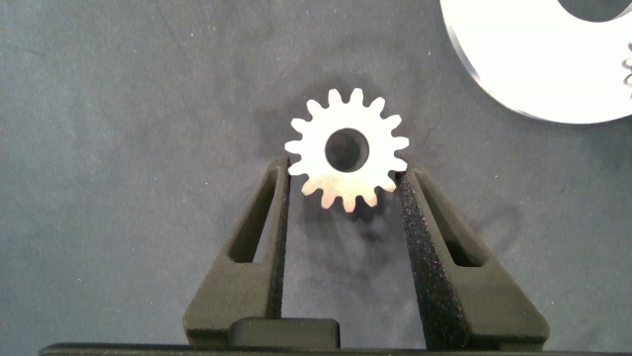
Give the depth of the surface at (159, 309) relative to the camera. Answer in centimeters. 16.8 centimeters
Who is nearer to the camera, the surface at (51, 222) or the surface at (527, 307)? The surface at (527, 307)
What's the spatial distance between the surface at (340, 264) and the surface at (137, 233) (centimeters)? 10.4 centimeters
